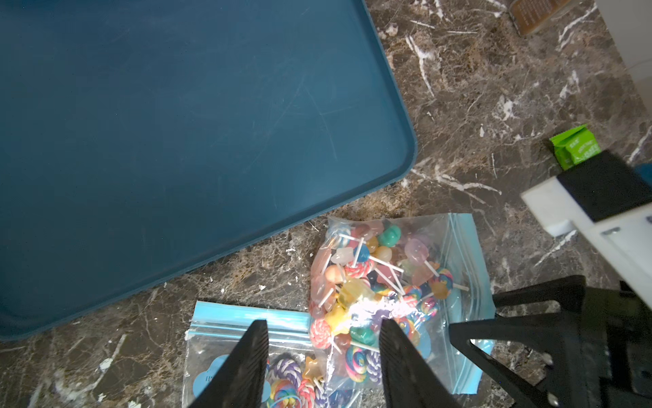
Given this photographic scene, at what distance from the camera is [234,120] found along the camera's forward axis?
0.682 feet

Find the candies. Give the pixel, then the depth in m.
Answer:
(370, 275), 0.195 m

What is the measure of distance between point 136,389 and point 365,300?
0.196 metres

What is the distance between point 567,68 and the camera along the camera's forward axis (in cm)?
28.9

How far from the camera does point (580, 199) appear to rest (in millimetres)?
128

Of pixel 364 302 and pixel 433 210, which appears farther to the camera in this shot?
pixel 433 210

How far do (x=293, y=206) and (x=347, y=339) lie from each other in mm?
116

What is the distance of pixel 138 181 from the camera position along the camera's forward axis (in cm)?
19.0

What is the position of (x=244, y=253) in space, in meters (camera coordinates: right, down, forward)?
(-0.070, 0.042, 0.205)

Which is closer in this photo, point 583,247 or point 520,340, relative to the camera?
point 520,340

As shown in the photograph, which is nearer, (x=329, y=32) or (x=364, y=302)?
(x=364, y=302)

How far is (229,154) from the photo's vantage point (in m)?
0.204

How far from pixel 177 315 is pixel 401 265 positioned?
0.197 m

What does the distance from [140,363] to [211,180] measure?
0.492ft

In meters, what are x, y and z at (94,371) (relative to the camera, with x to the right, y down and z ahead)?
(-0.179, 0.123, 0.178)

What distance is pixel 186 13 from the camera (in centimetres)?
21.0

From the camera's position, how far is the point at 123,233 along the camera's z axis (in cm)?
18.5

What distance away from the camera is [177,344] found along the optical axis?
18.9 cm
